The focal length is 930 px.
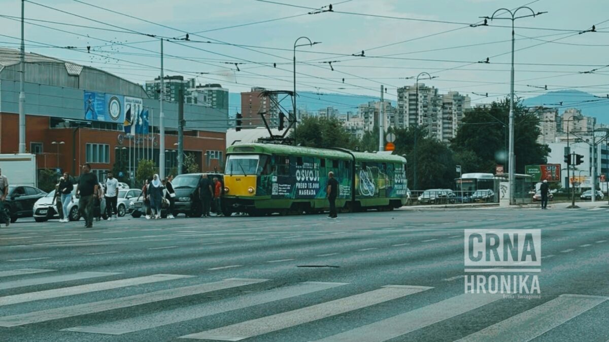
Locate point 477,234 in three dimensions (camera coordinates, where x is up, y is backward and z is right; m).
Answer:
(-1.61, -23.70, 4.40)

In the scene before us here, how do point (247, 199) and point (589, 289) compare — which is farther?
point (247, 199)

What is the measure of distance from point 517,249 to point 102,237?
9.51 meters

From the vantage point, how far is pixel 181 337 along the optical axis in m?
7.61

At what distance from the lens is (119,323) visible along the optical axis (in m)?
8.31

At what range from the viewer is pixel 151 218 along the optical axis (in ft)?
117

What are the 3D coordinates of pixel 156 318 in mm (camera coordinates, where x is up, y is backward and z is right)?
(-1364, -8625, -1366)

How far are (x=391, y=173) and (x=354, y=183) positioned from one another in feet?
17.2

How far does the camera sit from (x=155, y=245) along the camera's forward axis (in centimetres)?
1877

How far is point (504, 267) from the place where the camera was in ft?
45.4

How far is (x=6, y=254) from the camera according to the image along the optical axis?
16.2 metres

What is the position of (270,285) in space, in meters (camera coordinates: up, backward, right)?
(-1.41, -11.48, -0.42)

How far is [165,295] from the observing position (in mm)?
10352

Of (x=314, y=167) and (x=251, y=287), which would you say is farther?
(x=314, y=167)

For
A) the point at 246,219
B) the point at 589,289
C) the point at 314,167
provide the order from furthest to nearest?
the point at 314,167 → the point at 246,219 → the point at 589,289

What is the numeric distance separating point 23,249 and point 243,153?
76.7ft

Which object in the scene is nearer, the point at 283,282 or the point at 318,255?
the point at 283,282

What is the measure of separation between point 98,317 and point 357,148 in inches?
1731

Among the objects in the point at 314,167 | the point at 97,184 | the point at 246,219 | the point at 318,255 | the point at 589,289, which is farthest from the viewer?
the point at 314,167

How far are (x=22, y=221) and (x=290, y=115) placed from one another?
16.0 m

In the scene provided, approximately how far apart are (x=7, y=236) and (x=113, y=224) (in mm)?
6752

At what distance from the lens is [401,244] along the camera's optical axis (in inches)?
768

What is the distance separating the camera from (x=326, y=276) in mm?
12641
